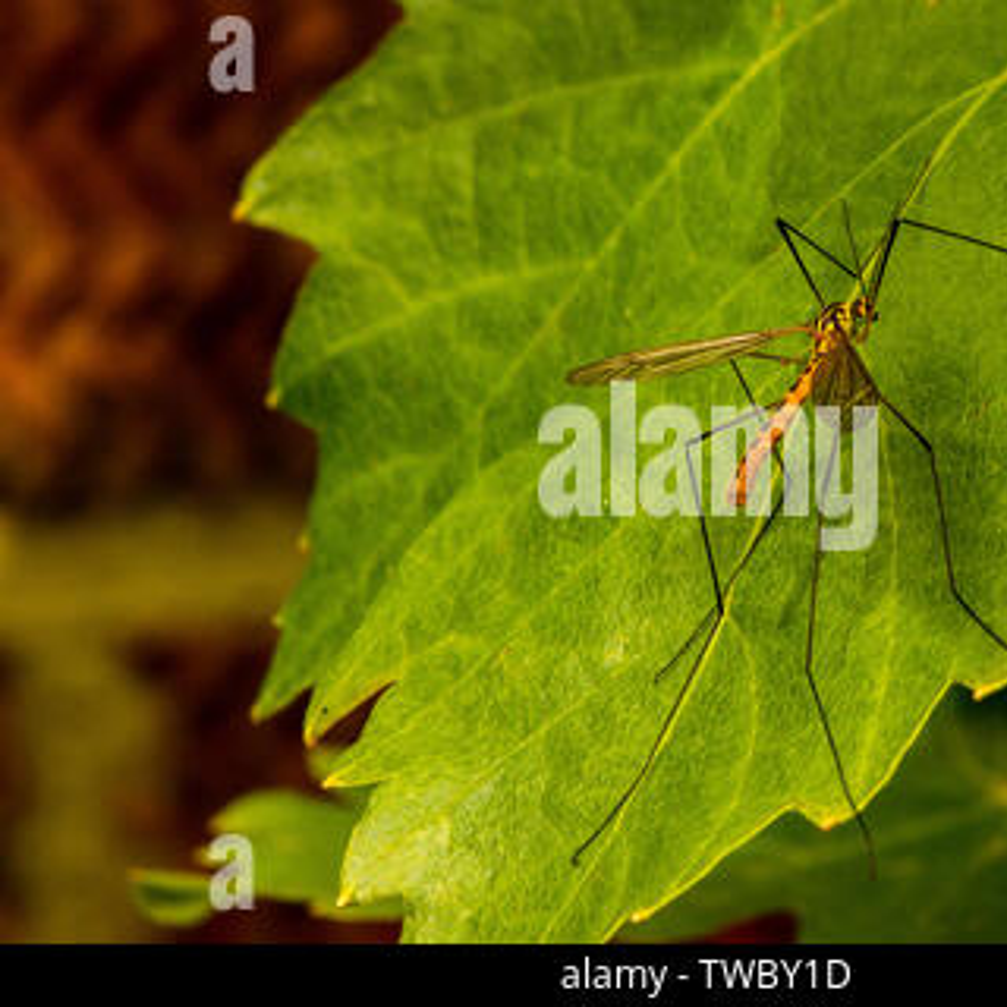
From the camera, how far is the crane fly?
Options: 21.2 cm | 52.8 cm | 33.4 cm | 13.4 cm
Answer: 13.4 cm
